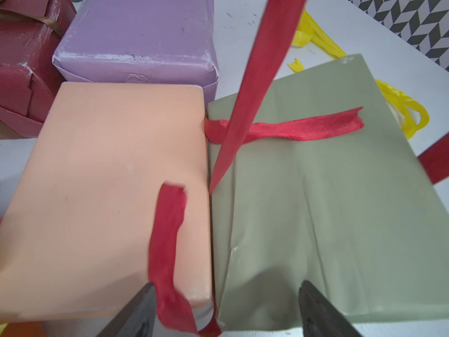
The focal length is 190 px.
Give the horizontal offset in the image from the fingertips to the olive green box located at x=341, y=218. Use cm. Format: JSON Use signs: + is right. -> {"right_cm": 7.6}
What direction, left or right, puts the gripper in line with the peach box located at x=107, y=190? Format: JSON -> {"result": "left"}
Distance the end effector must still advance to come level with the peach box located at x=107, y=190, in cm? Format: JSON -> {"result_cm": 4.9}
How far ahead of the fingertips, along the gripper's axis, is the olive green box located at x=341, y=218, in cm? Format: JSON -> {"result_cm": 2.7}
